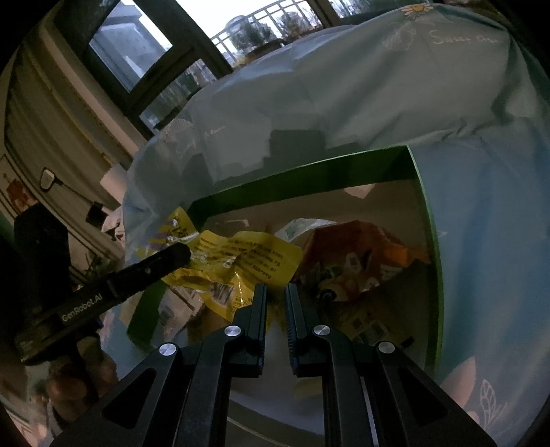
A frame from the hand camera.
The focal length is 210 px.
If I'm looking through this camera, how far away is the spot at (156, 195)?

about 54.5 centimetres

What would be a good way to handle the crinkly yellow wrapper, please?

Pinch it gently by a loose edge so that it doesn't get crushed or torn.

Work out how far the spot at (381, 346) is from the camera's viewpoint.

about 6.4 centimetres

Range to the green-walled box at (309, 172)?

about 18.8 centimetres

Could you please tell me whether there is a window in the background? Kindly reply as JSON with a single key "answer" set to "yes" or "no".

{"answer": "yes"}

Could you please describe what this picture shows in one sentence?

A black gripper reaches over an open box with dark green sides that holds crinkly yellow and reddish-brown wrappers, set on a pale blue cloth with a window behind, while another black robotic arm comes in from the left.

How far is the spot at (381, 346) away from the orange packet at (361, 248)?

about 6.7 centimetres

